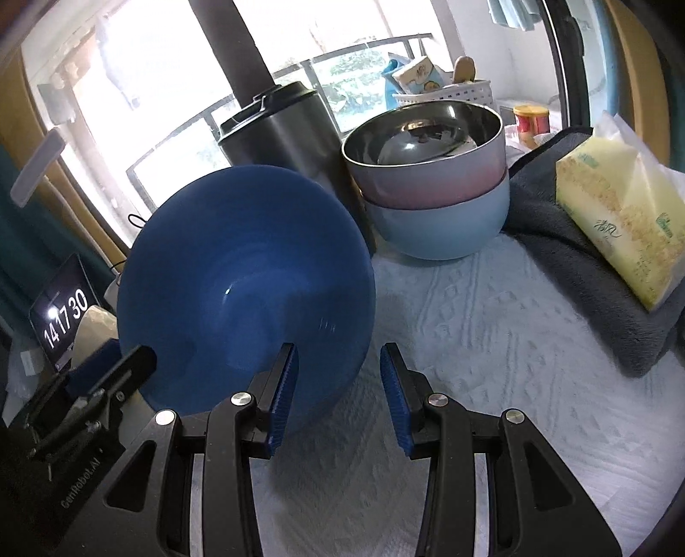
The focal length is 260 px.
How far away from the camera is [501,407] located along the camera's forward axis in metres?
0.109

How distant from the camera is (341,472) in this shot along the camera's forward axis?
0.119 meters

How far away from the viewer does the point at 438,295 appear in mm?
181

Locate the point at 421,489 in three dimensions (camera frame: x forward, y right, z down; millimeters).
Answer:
(97, 42, 105)

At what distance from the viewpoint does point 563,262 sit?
0.132m

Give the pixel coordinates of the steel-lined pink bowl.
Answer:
[428, 159]

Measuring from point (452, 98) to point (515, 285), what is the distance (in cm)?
19.4

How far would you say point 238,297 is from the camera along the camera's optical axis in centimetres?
18.3

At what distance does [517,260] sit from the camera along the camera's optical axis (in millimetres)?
169

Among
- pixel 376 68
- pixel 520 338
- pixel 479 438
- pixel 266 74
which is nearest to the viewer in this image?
pixel 479 438

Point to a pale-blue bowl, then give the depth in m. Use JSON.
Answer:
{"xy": [441, 223], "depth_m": 0.150}

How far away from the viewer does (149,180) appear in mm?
1516

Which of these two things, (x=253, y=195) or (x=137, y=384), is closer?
(x=137, y=384)

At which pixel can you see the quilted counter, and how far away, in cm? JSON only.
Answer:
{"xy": [492, 343], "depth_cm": 13.7}

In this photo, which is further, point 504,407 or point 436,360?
point 436,360

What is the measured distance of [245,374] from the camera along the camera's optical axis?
16.0cm

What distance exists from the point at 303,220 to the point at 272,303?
63mm

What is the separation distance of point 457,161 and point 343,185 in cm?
8.9

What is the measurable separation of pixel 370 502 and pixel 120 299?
194mm

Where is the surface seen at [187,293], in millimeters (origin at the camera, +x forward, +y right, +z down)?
(167, -108, 10)
